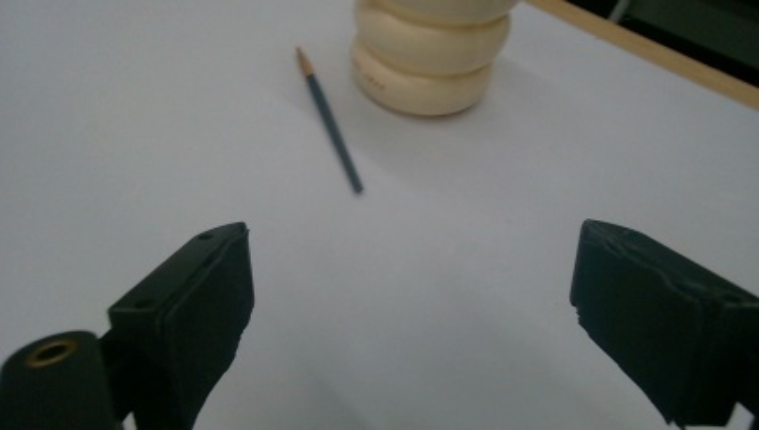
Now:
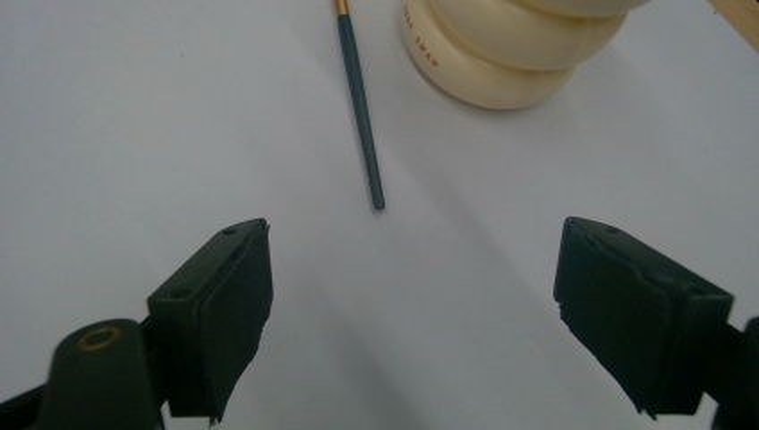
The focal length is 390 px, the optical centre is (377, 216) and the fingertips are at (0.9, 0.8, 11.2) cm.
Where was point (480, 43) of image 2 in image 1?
[408, 60]
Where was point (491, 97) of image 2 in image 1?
[429, 102]
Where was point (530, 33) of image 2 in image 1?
[442, 45]
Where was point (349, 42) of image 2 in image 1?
[317, 91]
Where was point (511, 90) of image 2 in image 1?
[442, 93]
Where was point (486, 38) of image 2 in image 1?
[410, 54]
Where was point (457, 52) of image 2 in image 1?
[395, 75]
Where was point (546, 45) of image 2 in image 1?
[454, 49]
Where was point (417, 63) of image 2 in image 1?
[372, 96]
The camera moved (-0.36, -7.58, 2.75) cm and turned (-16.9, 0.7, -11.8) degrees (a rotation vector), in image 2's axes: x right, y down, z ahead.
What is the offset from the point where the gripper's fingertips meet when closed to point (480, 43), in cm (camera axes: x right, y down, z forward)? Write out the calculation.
Same point in image 1: (408, 60)
Lens distortion: small
With the camera's turn undone = (408, 60) rotated by (16.9, -0.7, 11.8) degrees = (459, -83)
Disparity in y = -83 - 43 = -126 px
Pixels from centre = -83 - 216 = -299 px
Depth = (focal length · move down - pixels from centre · move ahead) / disparity = (390 · (-7.58) - (-299) · 2.75) / (-126) = (-2956.2 - (-822.25)) / (-126) = -2133.95 / (-126) = 16.9 cm
Right of the camera = (x - centre x) · depth / focal length = (480 - 377) · 16.9 / 390 = 4.5 cm
Down from the camera = (y - centre y) · depth / focal length = (43 - 216) · 16.9 / 390 = -7.5 cm
Offset = (right, down, depth) - fingertips = (4.5, -7.5, 16.9) - (0.9, 0.8, 11.2) = (3.6, -8.3, 5.7) cm
Between the fingers? no
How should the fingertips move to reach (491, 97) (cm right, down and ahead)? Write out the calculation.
Same point in image 1: (429, 102)
Lens distortion: small
With the camera's turn undone = (429, 102) rotated by (16.9, -0.7, 11.8) degrees = (469, -22)
Disparity in y = -22 - 97 = -119 px
Pixels from centre = -22 - 216 = -238 px
Depth = (focal length · move down - pixels from centre · move ahead) / disparity = (390 · (-7.58) - (-238) · 2.75) / (-119) = (-2956.2 - (-654.5)) / (-119) = -2301.7 / (-119) = 19.3 cm
Right of the camera = (x - centre x) · depth / focal length = (491 - 377) · 19.3 / 390 = 5.6 cm
Down from the camera = (y - centre y) · depth / focal length = (97 - 216) · 19.3 / 390 = -5.9 cm
Offset = (right, down, depth) - fingertips = (5.6, -5.9, 19.3) - (0.9, 0.8, 11.2) = (4.7, -6.7, 8.1) cm
Between the fingers? no
